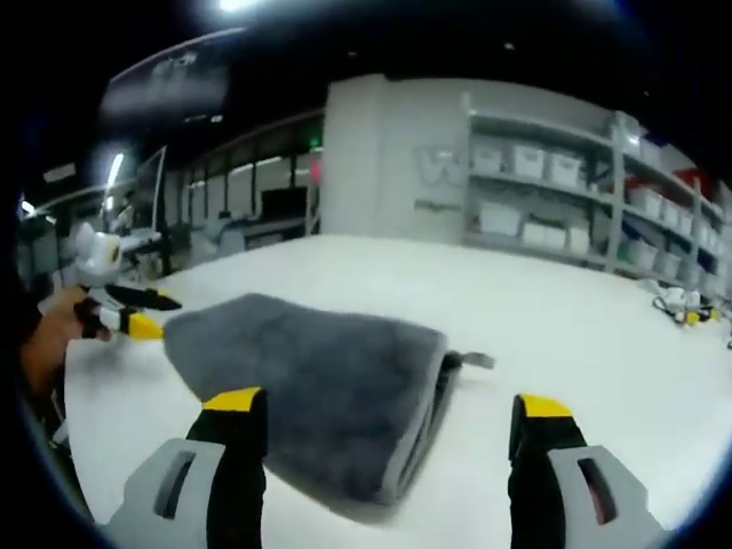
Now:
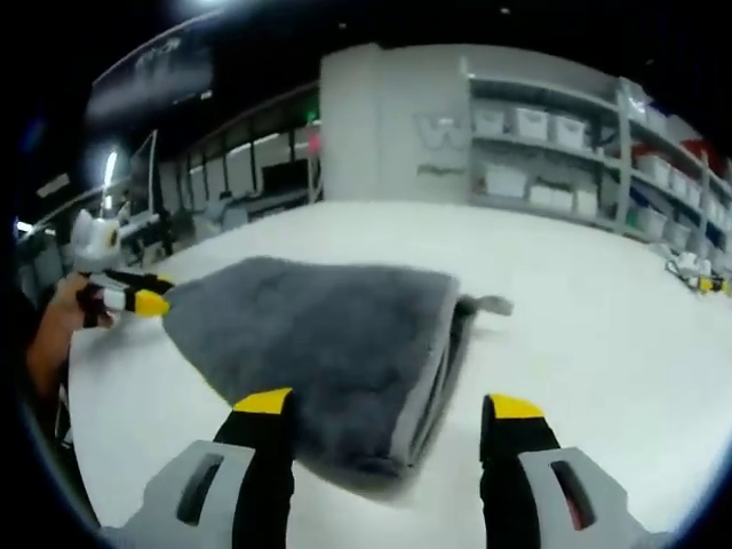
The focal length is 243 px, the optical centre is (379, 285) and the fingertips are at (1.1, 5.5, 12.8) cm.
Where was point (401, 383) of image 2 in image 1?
[391, 431]
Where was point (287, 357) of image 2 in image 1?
[290, 401]
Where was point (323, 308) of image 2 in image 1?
[321, 355]
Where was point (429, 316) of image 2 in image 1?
[418, 371]
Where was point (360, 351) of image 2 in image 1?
[357, 400]
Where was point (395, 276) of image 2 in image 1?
[390, 330]
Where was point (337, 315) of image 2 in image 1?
[335, 363]
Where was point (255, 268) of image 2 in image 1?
[256, 307]
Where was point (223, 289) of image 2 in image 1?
[224, 326]
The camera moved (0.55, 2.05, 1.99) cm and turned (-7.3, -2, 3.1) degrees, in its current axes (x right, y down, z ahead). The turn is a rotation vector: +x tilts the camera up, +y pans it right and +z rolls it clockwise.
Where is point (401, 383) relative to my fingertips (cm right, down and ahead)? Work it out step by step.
Same point in image 1: (391, 431)
Lens distortion: too large to triangulate
Depth ≈ 11.9 cm
Right of the camera ≈ 1.1 cm
Down from the camera ≈ 5.1 cm
Offset = (right, down, depth) − fingertips = (1.1, 5.1, 11.9) − (1.1, 5.5, 12.8) = (0.0, -0.4, -0.9) cm
If I closed now, would that point be between the fingertips? yes
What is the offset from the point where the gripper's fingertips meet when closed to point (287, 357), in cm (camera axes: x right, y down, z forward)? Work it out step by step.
Same point in image 1: (290, 401)
Lens distortion: too large to triangulate
Depth ≈ 15.0 cm
Right of the camera ≈ -6.2 cm
Down from the camera ≈ 4.8 cm
Offset = (right, down, depth) − fingertips = (-6.2, 4.8, 15.0) − (1.1, 5.5, 12.8) = (-7.3, -0.7, 2.2) cm
If I closed now, would that point be between the fingertips? no
